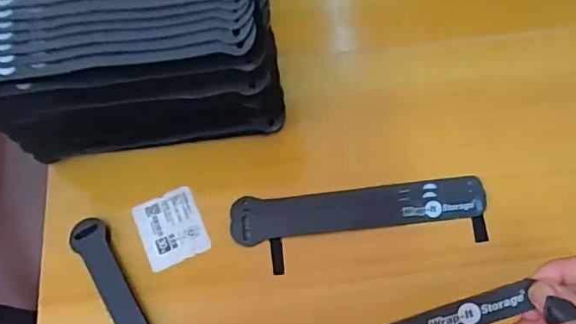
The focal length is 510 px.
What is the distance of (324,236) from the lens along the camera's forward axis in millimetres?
402

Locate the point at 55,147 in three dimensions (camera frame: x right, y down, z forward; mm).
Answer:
(-176, -8, 426)

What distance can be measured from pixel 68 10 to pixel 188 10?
3.08 inches

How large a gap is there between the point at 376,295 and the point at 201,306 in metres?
0.133

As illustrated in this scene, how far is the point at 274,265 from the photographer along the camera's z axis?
1.300 ft

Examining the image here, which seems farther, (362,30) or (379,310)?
(362,30)

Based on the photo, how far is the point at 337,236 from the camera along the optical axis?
40.1 centimetres

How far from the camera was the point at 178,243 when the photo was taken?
41.6 centimetres

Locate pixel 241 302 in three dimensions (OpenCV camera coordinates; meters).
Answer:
(-0.034, 0.107, 0.388)

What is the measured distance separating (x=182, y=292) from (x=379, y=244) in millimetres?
156

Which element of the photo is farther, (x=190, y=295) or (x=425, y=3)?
(x=425, y=3)

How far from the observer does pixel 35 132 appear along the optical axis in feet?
1.345

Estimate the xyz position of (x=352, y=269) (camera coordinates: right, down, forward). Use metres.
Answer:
(0.051, 0.083, 0.386)

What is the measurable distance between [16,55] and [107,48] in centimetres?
5.4

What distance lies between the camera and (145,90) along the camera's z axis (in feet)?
1.252

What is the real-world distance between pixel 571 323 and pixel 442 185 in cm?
16.5

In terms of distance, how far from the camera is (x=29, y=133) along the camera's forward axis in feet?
1.344

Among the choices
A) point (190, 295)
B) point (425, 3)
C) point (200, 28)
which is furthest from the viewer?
point (425, 3)

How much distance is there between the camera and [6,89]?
372mm

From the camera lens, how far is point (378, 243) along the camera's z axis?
0.391m

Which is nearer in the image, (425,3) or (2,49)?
(2,49)

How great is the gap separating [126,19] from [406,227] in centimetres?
24.5

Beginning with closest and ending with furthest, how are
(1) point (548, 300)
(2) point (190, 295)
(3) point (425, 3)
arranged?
(1) point (548, 300) < (2) point (190, 295) < (3) point (425, 3)
